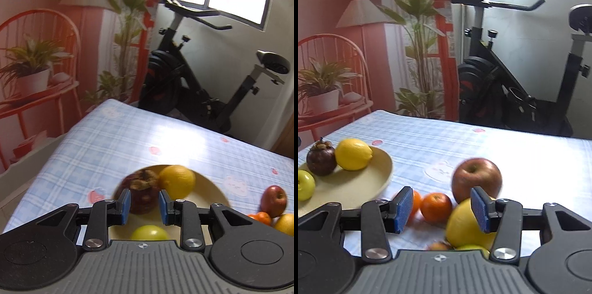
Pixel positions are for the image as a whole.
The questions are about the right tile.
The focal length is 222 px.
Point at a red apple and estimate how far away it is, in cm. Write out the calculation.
Pixel: (476, 178)
Endpoints: (451, 183), (501, 174)
Span in the image = sqrt((501 - 451)^2 + (183 - 174)^2) = 51 px
Actual span ≈ 5.9 cm
Distance = focal length * actual span / span in the image = 222 * 5.9 / 51 = 25.7 cm
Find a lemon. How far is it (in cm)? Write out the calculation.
Pixel: (353, 154)
Endpoints: (353, 138), (353, 171)
Span in the image = 171 - 138 = 33 px
Actual span ≈ 5.4 cm
Distance = focal length * actual span / span in the image = 222 * 5.4 / 33 = 36.3 cm
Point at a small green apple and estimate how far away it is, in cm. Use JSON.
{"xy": [301, 185], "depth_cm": 28.6}
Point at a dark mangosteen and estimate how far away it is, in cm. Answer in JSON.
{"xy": [321, 158], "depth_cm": 33.0}
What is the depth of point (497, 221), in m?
0.09
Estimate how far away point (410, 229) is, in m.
0.24
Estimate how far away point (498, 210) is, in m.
0.10
